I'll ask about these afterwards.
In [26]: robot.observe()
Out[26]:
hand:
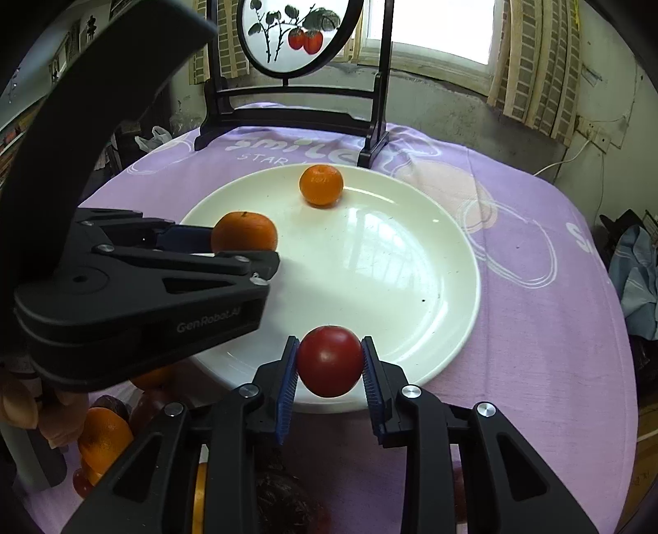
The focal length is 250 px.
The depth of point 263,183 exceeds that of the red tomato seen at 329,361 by 16.2 cm.
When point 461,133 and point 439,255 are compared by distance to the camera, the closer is point 439,255.
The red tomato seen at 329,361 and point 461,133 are 103.9 cm apart.
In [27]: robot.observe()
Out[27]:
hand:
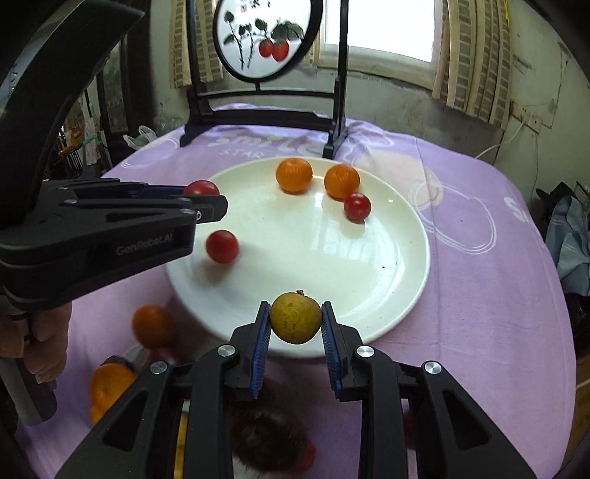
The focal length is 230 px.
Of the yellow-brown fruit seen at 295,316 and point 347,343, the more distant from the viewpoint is the yellow-brown fruit seen at 295,316.
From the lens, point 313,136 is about 42.0 cm away.
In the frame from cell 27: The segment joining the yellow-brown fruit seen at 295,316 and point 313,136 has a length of 41.3 cm.
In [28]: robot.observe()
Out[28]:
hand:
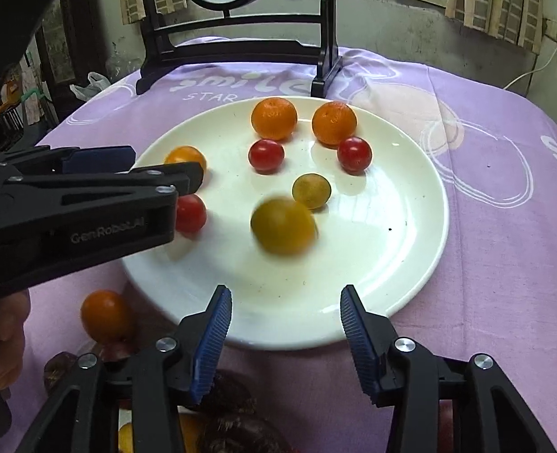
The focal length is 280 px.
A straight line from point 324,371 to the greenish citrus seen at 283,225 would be 9.2 cm long.
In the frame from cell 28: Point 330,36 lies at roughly 32.8 cm from the camera.
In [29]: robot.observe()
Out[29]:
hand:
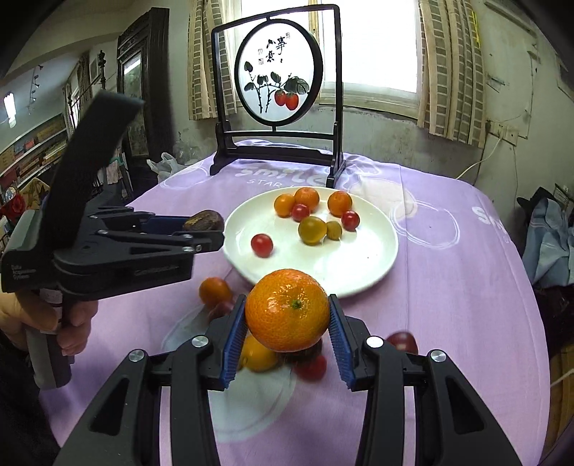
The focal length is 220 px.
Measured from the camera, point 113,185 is 147.2 cm away.
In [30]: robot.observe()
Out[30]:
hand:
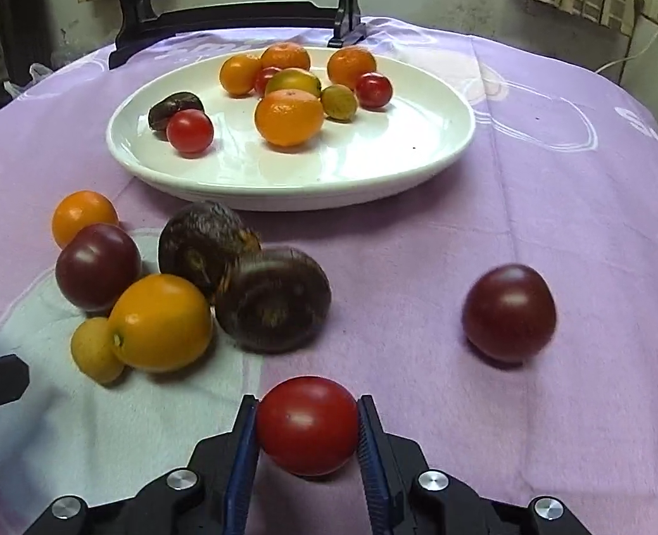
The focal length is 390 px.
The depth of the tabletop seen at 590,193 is 23.6 cm.
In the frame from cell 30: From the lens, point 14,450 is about 11.0 cm away.
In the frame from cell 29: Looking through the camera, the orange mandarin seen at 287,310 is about 9.6 cm away.
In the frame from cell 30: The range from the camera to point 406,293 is 17.5 cm.
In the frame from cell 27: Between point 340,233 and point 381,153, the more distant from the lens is point 381,153.
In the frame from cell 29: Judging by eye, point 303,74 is 37.4 cm from the camera.
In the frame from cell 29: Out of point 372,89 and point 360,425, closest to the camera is point 360,425.
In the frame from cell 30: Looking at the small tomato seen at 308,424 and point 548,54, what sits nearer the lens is the small tomato seen at 308,424.
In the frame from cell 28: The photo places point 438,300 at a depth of 16.1 cm.
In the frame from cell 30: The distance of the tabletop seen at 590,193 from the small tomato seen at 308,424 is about 26.0 cm.
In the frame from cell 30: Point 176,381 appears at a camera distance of 14.1 cm.
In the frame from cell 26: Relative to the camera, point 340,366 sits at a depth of 9.7 cm.
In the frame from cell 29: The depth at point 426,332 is 20.5 cm.
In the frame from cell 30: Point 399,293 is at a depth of 17.5 cm.
